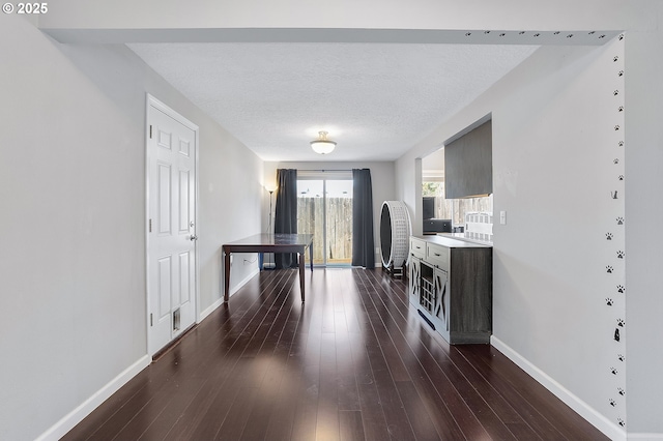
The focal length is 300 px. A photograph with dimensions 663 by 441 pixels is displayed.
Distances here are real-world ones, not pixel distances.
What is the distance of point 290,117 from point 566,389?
3476 millimetres

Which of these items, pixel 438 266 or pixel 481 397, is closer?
pixel 481 397

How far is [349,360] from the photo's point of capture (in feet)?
7.95

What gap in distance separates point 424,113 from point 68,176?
3.31 meters

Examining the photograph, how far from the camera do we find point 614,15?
1549 millimetres

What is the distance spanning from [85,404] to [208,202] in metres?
2.27

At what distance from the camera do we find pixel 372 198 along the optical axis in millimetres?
6691

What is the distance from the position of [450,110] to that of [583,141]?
73.4 inches

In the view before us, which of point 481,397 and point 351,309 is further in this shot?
point 351,309

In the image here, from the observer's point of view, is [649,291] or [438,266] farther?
[438,266]

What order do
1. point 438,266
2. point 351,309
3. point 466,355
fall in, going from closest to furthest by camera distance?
point 466,355
point 438,266
point 351,309

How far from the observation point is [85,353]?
5.87ft

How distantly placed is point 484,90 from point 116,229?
330 centimetres

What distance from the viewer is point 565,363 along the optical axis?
1.92m

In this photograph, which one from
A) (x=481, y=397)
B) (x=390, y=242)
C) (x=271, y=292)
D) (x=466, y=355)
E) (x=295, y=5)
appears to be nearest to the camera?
(x=295, y=5)

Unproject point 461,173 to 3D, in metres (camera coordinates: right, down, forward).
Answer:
(1.55, -0.56, 3.64)

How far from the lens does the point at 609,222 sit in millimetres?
1622

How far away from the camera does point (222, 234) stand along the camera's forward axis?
4.13 m

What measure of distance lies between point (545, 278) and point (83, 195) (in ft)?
9.81

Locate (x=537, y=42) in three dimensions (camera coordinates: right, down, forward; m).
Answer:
(1.10, -0.95, 1.62)

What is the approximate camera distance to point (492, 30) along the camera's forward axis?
5.03 ft

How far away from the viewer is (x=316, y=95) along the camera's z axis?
2980 mm

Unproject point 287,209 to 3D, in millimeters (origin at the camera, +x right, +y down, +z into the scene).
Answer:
(-953, -235, 6590)
